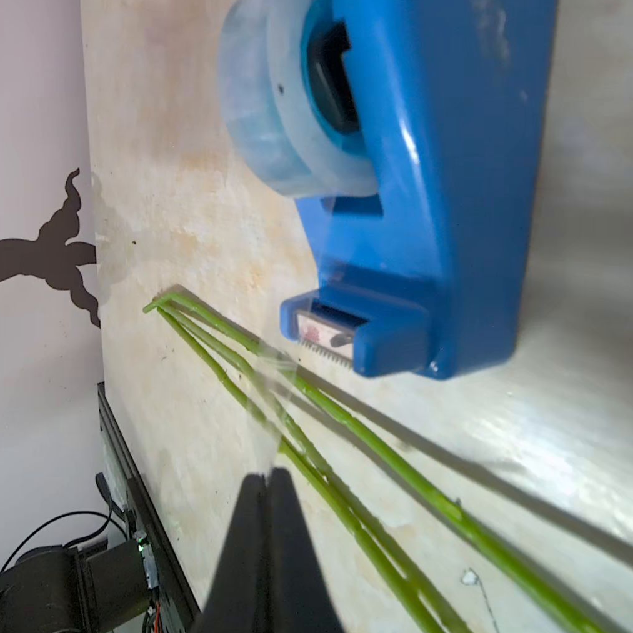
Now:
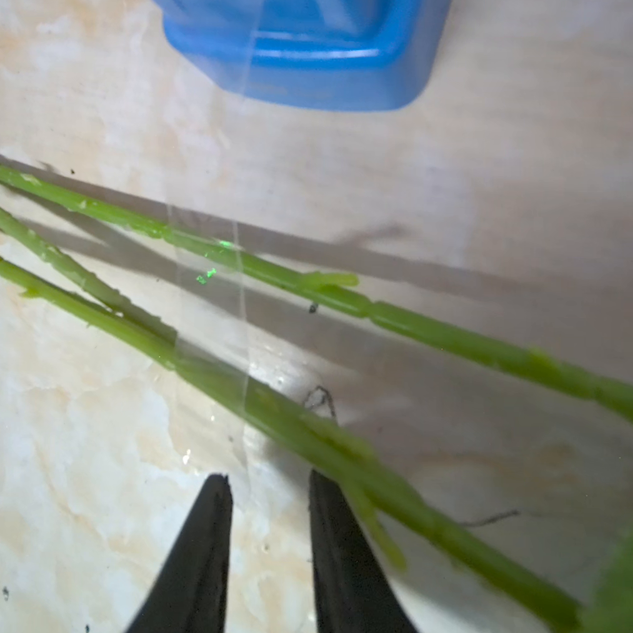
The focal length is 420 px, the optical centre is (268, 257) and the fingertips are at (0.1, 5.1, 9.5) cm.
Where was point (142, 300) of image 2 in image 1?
[342, 463]
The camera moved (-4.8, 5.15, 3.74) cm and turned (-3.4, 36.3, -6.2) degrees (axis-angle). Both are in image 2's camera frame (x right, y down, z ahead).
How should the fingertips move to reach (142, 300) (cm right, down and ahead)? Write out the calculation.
Same point in image 1: (342, 463)
Lens distortion: small, but non-square pixels can throw off triangulation
Depth ≈ 12.0 cm
Right of the camera = (x − centre x) × depth ÷ focal length = (142 − 268) × 12.0 ÷ 420 = -3.6 cm
Down from the camera = (y − centre y) × depth ÷ focal length = (300 − 257) × 12.0 ÷ 420 = 1.2 cm
From the fingertips = (right, down, depth) − fingertips = (-3.6, 1.2, 12.0) − (0.1, 5.1, 9.5) = (-3.7, -3.9, 2.5) cm
Would the fingertips close on that exact spot? no
